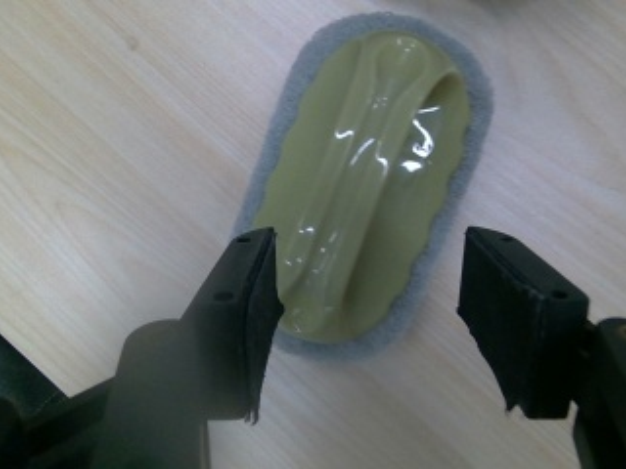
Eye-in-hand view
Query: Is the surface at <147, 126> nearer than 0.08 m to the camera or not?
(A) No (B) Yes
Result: A
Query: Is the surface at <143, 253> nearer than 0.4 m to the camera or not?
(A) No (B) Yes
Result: B
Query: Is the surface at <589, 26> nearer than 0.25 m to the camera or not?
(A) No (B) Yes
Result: B
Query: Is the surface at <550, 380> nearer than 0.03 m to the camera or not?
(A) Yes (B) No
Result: B
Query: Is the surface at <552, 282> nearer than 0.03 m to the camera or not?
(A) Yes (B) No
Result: B
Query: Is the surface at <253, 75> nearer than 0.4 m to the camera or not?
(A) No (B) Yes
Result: B
